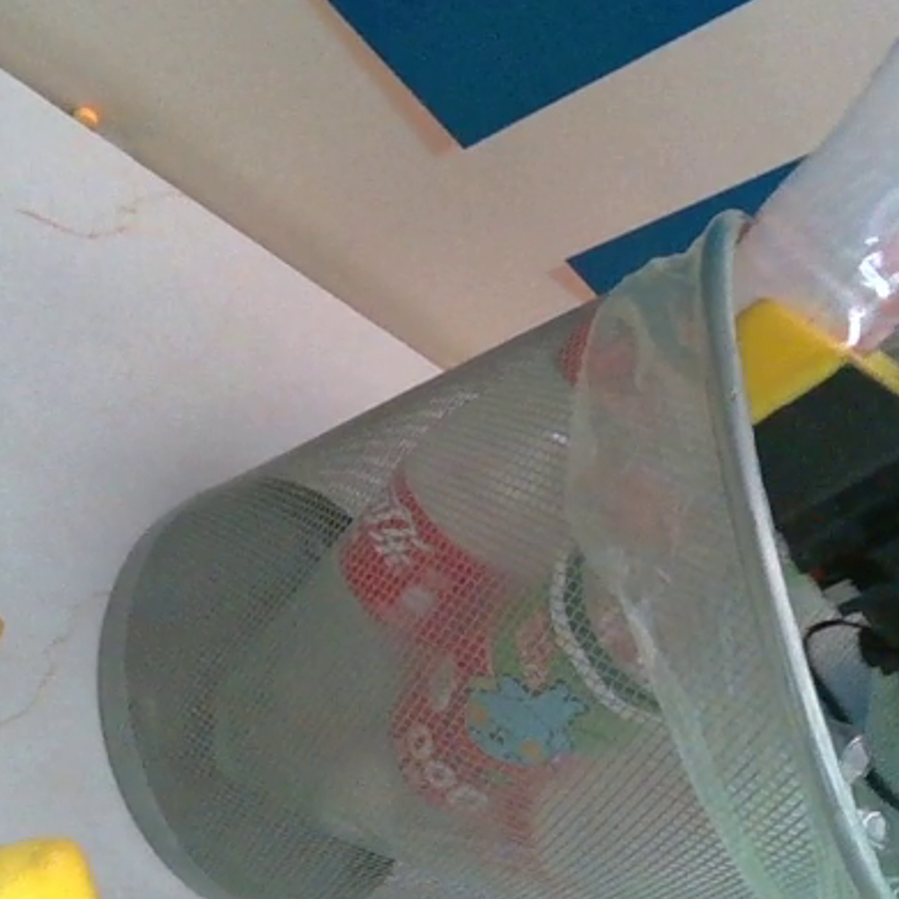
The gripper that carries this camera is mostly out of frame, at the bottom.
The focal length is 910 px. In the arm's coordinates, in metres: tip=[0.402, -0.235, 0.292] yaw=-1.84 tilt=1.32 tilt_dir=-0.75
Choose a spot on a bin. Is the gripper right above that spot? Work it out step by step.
Bin: at (470, 688)
Spot straight below the gripper: left of the picture
Gap right in the picture ≈ 0.125 m
Gap up in the picture ≈ 0.092 m
Picture right, in the arm's axes = (cos(yaw), sin(yaw)) = (cos(-1.84), sin(-1.84)) = (-0.266, -0.964)
Picture up, in the arm's axes = (-sin(yaw), cos(yaw)) = (0.964, -0.266)
Move = gap right * picture right + gap up * picture up = 0.125 * (-0.266, -0.964) + 0.092 * (0.964, -0.266) = (0.055, -0.145) m
New position = tip + move = (0.402, -0.235) + (0.055, -0.145) = (0.457, -0.380) m
Distance to move = sqrt(0.055^2 + (-0.145)^2) = 0.155 m
Lined up (within 0.02 m)? 0.155 >= 0.02, so no
